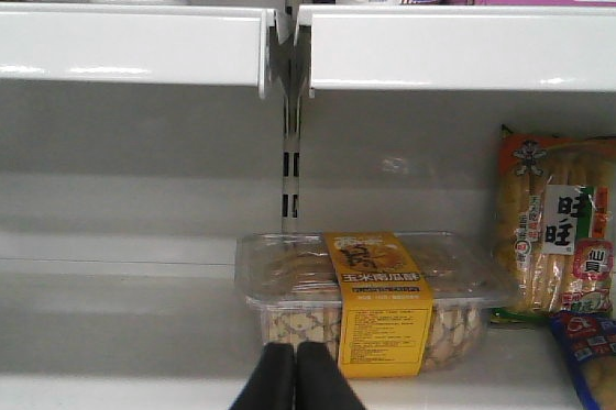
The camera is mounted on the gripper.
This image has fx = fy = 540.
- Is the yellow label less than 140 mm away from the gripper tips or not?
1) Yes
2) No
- 2
